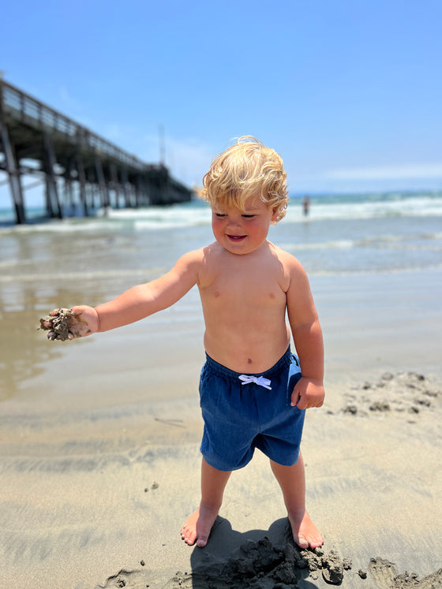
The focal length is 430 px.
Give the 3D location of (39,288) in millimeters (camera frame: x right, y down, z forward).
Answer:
(-2431, -74, 5758)

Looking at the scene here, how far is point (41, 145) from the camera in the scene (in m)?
20.0

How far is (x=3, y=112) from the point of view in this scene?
14.8 metres

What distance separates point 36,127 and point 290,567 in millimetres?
19862

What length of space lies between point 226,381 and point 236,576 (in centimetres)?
66

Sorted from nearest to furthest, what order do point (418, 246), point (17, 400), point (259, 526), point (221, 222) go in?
point (221, 222), point (259, 526), point (17, 400), point (418, 246)

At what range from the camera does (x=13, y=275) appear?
6848 mm

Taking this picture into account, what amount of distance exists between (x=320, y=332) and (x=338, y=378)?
1.44m

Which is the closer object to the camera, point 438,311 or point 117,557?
point 117,557

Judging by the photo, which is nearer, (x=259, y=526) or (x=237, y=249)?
(x=237, y=249)

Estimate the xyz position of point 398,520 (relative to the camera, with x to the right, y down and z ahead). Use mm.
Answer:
(681, 871, 1649)

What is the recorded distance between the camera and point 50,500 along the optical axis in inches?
71.0

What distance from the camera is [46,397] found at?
266 cm

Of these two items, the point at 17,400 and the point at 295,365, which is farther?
the point at 17,400

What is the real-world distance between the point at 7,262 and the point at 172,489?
7.67 metres

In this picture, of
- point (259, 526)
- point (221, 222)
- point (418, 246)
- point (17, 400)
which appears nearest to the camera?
point (221, 222)

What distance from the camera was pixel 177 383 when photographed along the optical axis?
2.82 m

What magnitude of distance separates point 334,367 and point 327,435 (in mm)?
866

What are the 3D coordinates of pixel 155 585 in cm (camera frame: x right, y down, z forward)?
(-22, 97, 143)

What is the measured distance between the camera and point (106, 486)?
1883mm

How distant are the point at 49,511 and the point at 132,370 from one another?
1.34m

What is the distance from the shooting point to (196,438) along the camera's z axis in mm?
2213

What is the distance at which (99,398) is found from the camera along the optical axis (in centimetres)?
263
